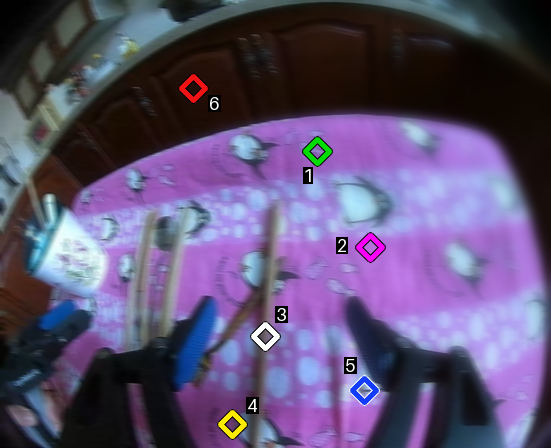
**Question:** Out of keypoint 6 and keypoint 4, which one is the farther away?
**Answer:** Keypoint 6.

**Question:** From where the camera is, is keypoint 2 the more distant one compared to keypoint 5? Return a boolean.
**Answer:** True

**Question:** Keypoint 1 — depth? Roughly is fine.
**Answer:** About 199 millimeters.

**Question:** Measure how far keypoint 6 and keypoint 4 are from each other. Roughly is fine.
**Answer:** About 780 millimeters.

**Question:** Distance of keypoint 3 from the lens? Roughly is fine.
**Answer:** About 152 millimeters.

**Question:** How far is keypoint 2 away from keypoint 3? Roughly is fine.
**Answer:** About 113 millimeters.

